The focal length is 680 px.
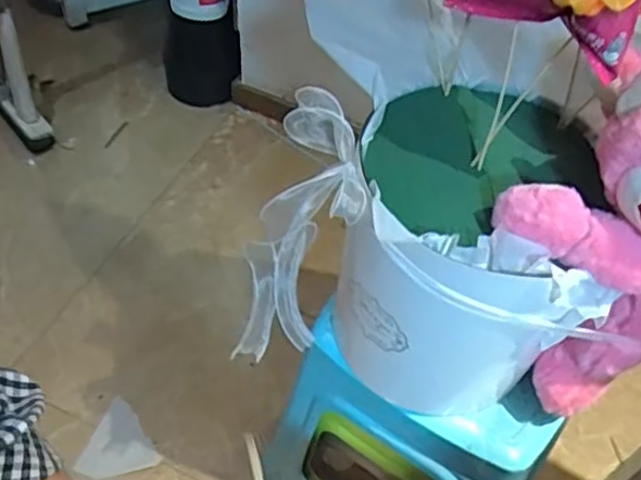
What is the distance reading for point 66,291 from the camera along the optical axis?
4.076ft

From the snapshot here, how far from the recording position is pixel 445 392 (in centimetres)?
69.5

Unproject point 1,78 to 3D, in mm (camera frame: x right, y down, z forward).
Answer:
(-697, -353, 1490)

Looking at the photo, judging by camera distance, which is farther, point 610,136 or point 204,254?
point 204,254

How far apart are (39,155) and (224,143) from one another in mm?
395

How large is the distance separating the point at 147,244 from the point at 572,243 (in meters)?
0.996

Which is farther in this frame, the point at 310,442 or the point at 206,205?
the point at 206,205

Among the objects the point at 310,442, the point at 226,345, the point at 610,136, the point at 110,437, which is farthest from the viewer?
the point at 226,345

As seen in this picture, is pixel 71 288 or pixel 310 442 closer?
pixel 310 442

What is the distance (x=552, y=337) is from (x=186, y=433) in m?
0.697

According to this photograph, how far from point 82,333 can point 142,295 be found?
13.1cm

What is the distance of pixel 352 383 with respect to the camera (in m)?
0.719

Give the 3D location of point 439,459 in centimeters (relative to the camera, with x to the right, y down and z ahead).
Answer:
(12.3, 22.8, 70.4)

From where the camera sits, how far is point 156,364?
1.171m

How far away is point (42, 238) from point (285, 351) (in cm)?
54.8

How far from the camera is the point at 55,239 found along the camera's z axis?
1321mm

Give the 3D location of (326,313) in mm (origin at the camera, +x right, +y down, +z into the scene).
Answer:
(7, 83, 772)

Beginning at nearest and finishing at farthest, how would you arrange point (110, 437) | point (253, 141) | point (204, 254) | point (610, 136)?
point (610, 136) → point (110, 437) → point (204, 254) → point (253, 141)

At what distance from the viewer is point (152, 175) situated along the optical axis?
1.445 metres

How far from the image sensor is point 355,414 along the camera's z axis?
74.1 cm

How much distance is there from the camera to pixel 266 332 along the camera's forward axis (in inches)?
27.20

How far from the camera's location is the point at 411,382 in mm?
704

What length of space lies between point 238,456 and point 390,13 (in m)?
0.728
